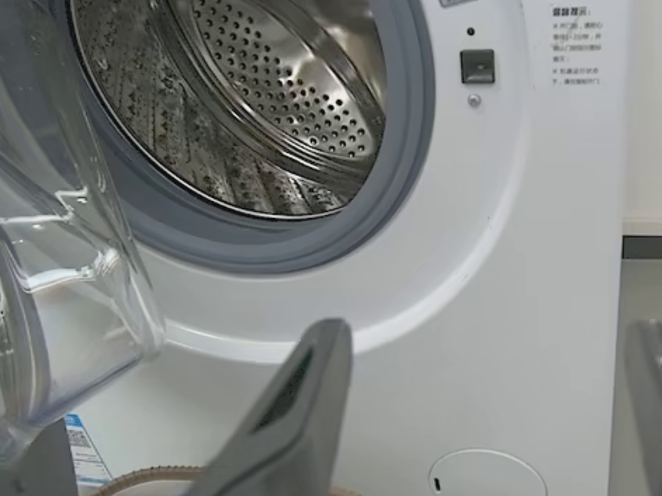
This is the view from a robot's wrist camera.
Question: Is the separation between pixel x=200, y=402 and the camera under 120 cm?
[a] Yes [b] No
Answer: a

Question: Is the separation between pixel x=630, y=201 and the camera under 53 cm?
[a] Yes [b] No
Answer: b

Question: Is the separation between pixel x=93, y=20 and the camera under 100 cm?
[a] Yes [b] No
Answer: a

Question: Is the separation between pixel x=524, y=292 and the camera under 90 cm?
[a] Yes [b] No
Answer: a

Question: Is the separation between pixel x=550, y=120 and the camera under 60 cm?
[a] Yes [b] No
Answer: a

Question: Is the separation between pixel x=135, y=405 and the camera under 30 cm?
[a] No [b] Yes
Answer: a

